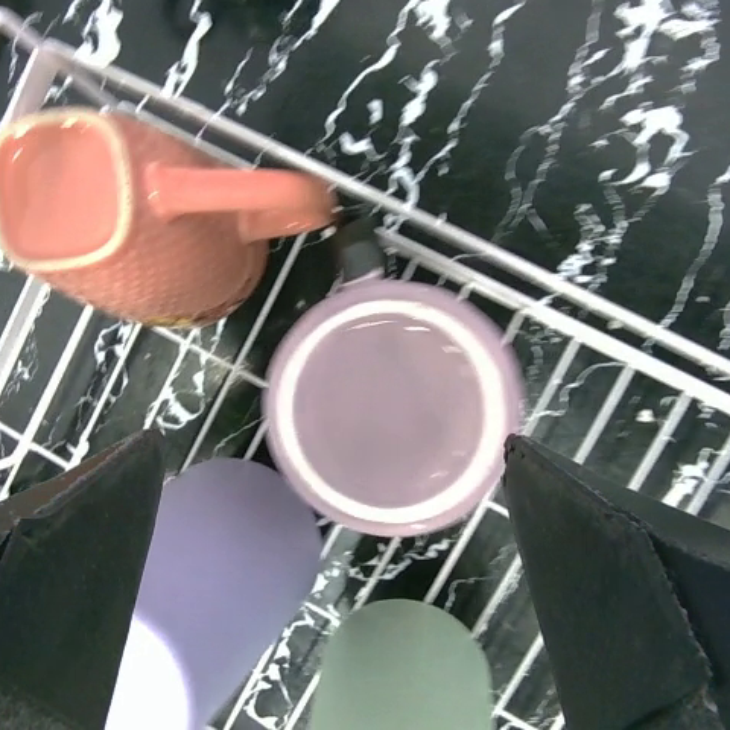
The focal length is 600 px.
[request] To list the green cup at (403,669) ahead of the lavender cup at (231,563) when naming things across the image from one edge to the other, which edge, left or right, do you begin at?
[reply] right
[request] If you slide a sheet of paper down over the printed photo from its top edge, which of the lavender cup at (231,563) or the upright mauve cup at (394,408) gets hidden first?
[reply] the upright mauve cup
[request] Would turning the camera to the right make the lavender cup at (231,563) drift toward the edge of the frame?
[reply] yes
